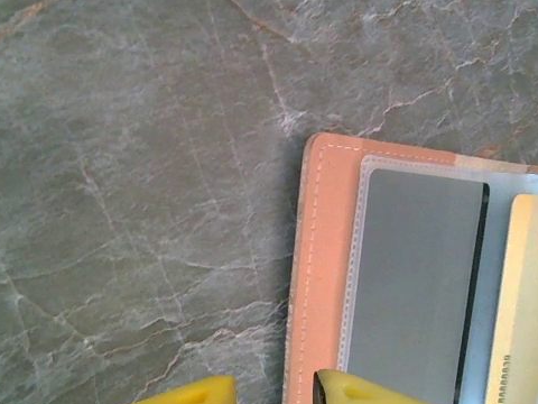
### To sit in the horizontal centre of the image, should the grey card move right or left?
(a) right
(b) left
b

### In the camera frame, which vertical direction should the end effector take to move away from the grey card: up or down?
(a) up
(b) down
b

### Will the fingertips stop short of the grey card if the gripper is pushed forward 0.03 metres?
(a) No
(b) Yes
b

